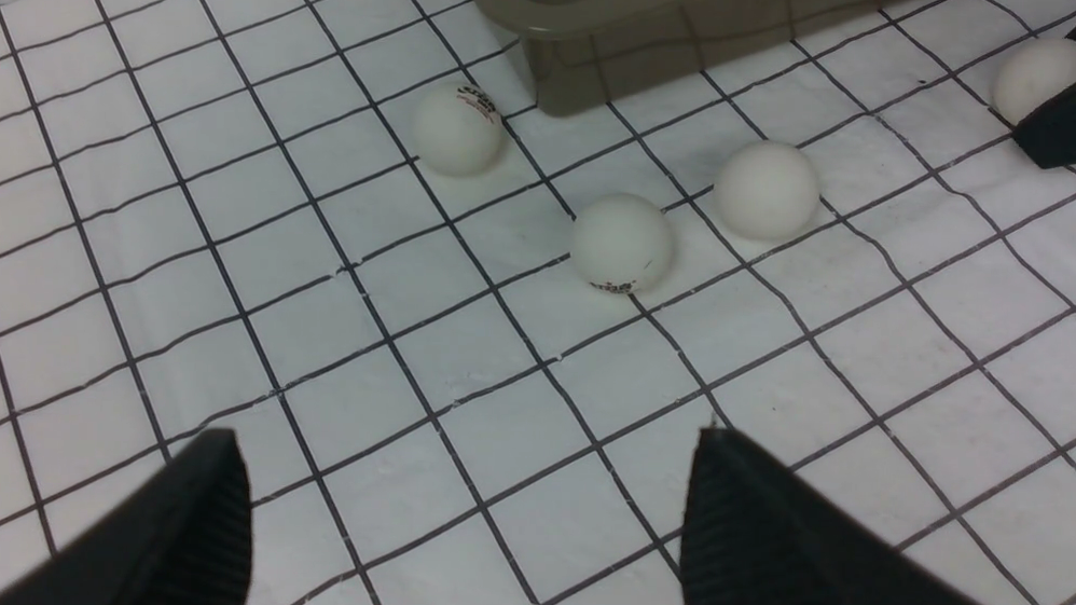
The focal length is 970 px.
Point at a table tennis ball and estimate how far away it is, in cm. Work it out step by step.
Pixel: (620, 239)
Edge pixels: (573, 237), (672, 250)
Size in the image = sqrt((672 - 573)**2 + (250 - 237)**2) = 100 px
Actual size ~ 3.9 cm
Depth = focal length * actual size / size in the image = 970 * 3.9 / 100 = 37.8 cm
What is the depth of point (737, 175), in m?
0.391
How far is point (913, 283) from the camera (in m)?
0.394
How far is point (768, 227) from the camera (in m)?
0.392
